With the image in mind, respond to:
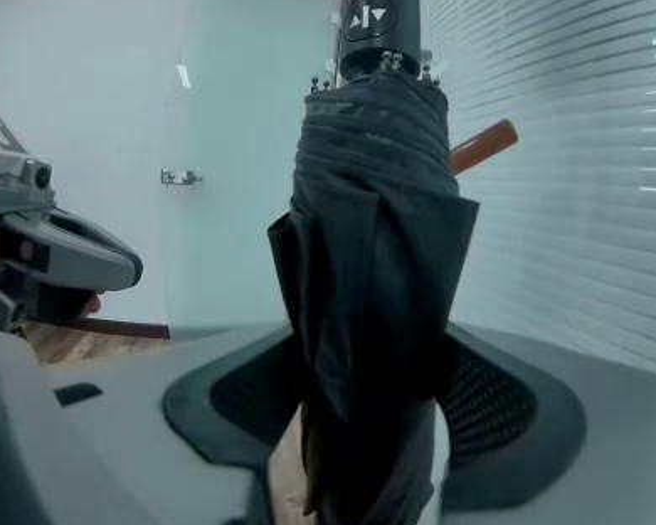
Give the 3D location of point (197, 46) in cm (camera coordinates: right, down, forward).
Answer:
(-76.7, -110.8, 100.8)

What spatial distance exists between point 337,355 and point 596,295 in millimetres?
308

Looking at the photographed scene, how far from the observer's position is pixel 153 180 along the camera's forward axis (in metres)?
1.191

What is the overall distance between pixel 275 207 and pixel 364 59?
1.360 meters

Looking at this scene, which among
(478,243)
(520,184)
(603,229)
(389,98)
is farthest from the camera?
(478,243)

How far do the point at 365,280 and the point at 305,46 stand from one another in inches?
64.62

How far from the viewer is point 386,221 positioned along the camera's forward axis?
0.240ft

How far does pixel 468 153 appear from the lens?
0.138m

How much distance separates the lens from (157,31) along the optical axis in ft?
3.012

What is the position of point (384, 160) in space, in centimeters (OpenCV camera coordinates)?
(1.7, -3.1, 7.3)

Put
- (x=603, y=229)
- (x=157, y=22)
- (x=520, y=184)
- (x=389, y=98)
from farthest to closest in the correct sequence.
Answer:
(x=157, y=22) > (x=520, y=184) > (x=603, y=229) > (x=389, y=98)

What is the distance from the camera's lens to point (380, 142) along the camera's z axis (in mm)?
73

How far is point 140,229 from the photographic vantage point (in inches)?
49.17

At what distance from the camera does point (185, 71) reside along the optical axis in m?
1.043

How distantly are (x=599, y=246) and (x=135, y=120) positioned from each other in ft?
5.741

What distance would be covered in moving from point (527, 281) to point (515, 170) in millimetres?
161

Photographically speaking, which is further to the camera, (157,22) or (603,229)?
(157,22)

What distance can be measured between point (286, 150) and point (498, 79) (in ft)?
3.921

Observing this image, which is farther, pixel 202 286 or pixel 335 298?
pixel 202 286

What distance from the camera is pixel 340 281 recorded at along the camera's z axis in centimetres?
8.1

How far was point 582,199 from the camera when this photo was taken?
200 millimetres

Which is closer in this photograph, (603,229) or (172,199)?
(603,229)

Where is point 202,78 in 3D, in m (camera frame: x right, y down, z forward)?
(-0.711, -0.930, 1.077)
